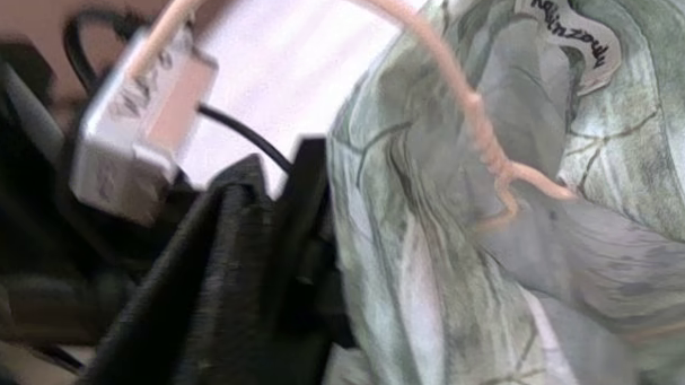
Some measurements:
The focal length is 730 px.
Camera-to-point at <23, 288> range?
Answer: The point at <23, 288> is at a depth of 272 millimeters.
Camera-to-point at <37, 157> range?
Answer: The point at <37, 157> is at a depth of 252 millimeters.
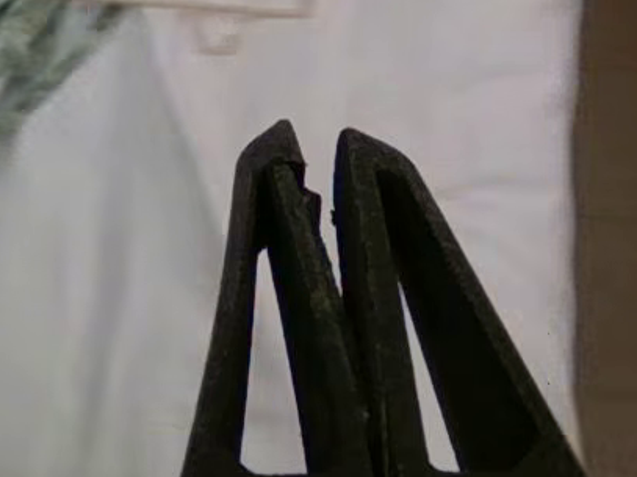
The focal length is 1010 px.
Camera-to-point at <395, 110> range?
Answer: The point at <395, 110> is at a depth of 560 millimeters.
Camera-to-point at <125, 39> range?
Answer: The point at <125, 39> is at a depth of 558 millimeters.
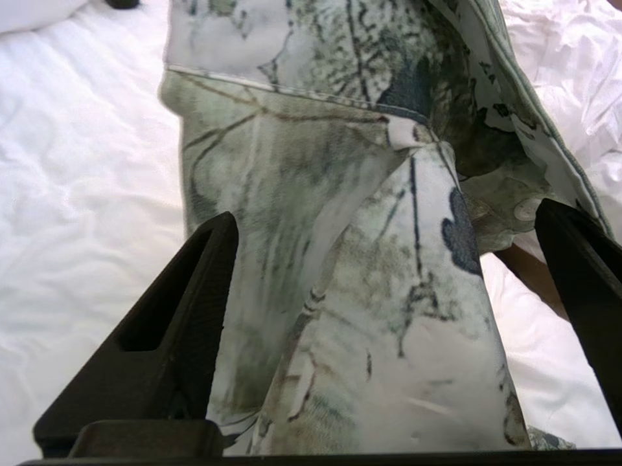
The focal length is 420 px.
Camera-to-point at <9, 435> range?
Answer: The point at <9, 435> is at a depth of 363 millimeters.
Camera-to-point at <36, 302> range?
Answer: The point at <36, 302> is at a depth of 442 millimeters.
